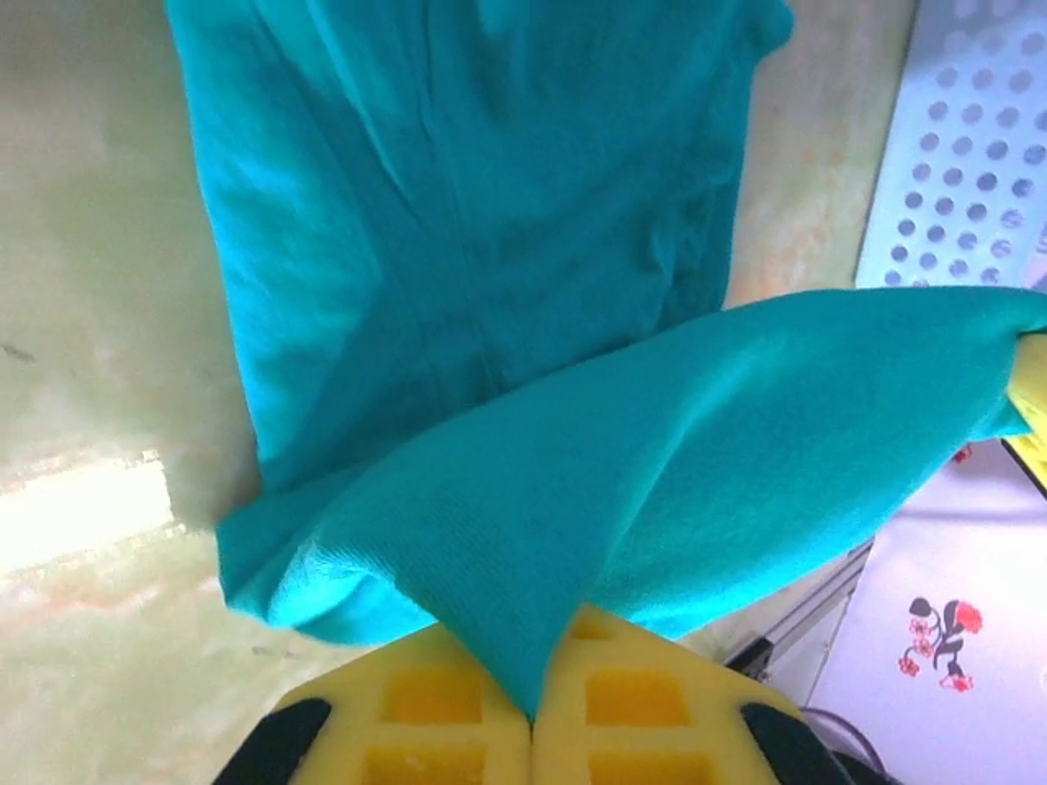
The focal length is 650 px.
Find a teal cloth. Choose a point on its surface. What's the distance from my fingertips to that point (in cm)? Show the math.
Where the fingertips would meet: pixel (530, 593), depth ≈ 9.5 cm
Teal cloth: pixel (470, 200), depth ≈ 17.4 cm
Forward = object depth - fingertip depth = 17.4 - 9.5 = 7.9 cm
Right of the fingertips ≈ -1.6 cm
Down from the fingertips ≈ -8.2 cm
Straight-line distance = √(forward² + right² + down²) = √(7.9² + (-1.6)² + (-8.2)²) = 11.5 cm
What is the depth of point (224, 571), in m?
0.163
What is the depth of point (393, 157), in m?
0.156
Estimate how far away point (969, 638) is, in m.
0.636
